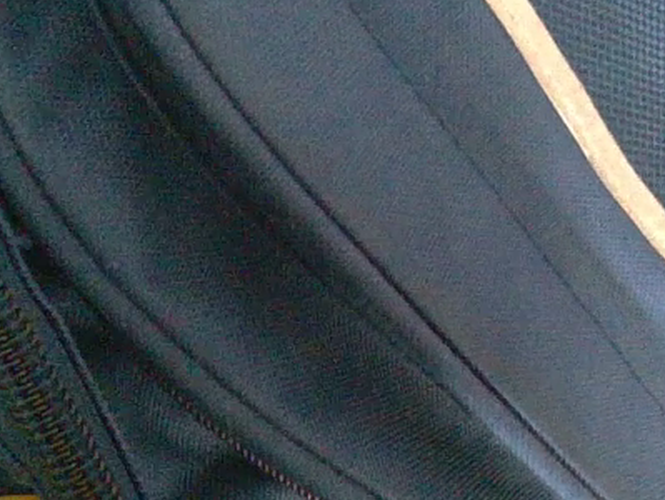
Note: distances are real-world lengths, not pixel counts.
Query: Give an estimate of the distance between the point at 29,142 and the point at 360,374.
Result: 6.3 centimeters
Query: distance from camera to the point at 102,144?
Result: 10.2 centimeters
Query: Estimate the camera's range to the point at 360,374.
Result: 11.2 centimeters
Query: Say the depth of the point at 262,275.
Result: 10.6 centimeters
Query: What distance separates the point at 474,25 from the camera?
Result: 11.3 centimeters
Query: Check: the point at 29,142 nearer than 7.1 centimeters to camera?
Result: no
